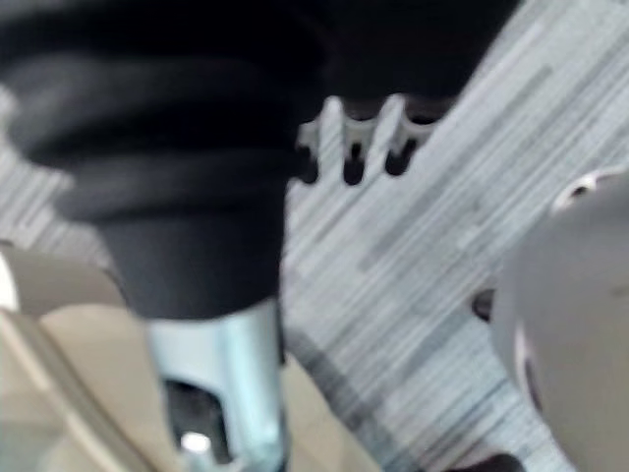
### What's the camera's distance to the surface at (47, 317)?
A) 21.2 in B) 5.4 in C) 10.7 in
C) 10.7 in

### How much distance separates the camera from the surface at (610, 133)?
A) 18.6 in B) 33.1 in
A) 18.6 in

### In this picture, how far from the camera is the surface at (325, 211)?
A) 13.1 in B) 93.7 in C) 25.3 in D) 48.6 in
C) 25.3 in

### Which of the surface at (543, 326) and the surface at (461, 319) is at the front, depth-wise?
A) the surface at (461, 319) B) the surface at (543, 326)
B) the surface at (543, 326)

